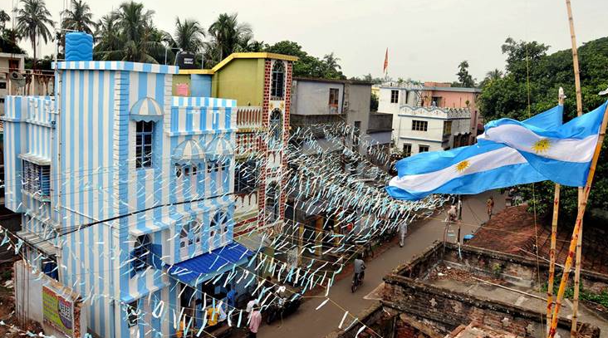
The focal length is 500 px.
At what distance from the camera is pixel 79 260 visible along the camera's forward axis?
44.6 feet

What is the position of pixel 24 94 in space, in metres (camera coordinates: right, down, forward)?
(-14.77, -3.95, 26.37)

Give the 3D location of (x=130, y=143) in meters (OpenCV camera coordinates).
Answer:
(-4.31, -0.64, 12.42)

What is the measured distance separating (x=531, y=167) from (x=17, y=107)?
14.0 metres

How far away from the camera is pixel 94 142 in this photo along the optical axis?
12.7 m

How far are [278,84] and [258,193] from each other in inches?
159

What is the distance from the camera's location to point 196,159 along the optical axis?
14225mm

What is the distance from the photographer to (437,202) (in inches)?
1071

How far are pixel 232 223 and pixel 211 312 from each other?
281 centimetres

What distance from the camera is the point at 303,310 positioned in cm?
1786

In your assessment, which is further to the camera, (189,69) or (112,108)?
(189,69)

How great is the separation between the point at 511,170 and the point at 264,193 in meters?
12.2

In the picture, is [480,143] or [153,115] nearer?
[480,143]

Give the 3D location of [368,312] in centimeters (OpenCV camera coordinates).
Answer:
(120, 267, 932)

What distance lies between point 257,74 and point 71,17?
19.3 m

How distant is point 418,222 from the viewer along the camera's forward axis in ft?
100

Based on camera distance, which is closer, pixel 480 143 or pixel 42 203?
pixel 480 143

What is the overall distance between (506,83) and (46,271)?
2776cm

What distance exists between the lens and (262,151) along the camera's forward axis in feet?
59.3

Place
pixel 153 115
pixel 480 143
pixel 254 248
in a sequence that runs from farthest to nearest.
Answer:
pixel 254 248, pixel 153 115, pixel 480 143

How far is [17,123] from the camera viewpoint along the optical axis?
1481 cm

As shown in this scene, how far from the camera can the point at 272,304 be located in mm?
16772

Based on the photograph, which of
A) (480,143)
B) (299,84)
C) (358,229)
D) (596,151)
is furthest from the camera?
(358,229)
